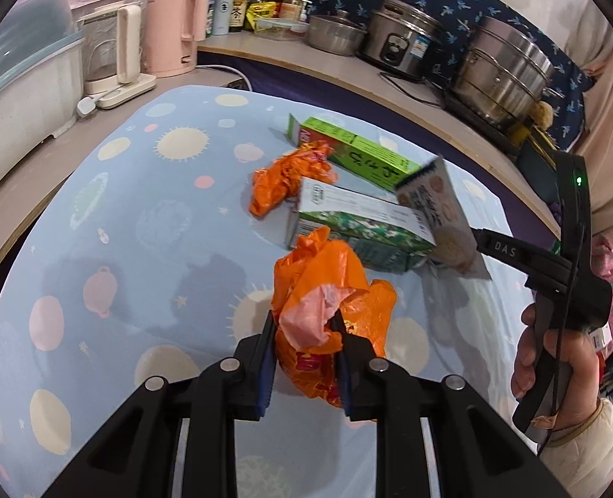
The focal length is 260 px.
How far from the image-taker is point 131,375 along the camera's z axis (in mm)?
125

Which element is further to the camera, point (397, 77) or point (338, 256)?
point (397, 77)

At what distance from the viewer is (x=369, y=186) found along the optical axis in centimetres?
29.1

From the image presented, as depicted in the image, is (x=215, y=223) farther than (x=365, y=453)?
Yes

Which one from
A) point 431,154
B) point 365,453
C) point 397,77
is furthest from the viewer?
point 397,77

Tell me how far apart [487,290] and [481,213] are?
0.505 feet

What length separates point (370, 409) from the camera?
6.1cm

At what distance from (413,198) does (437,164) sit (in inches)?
1.80

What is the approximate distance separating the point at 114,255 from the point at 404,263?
0.250 meters

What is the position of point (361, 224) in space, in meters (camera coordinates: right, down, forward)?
(0.042, -0.018, 0.188)

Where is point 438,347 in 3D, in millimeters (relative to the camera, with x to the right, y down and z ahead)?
(121, 89, 197)

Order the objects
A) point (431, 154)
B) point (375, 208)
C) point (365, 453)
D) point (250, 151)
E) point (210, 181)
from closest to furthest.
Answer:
1. point (365, 453)
2. point (375, 208)
3. point (210, 181)
4. point (250, 151)
5. point (431, 154)

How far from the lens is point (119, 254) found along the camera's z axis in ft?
0.548

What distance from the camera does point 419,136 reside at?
465 millimetres

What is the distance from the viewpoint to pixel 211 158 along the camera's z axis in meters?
0.251

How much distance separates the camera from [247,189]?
0.239m

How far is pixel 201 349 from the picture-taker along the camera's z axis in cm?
15.0

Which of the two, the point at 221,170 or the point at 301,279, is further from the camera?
the point at 221,170

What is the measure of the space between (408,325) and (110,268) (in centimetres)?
25.4

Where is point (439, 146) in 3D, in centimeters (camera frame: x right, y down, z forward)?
(28.4, -22.0, 45.8)

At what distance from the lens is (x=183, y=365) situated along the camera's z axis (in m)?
0.141

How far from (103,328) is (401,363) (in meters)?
0.232

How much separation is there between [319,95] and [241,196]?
426mm
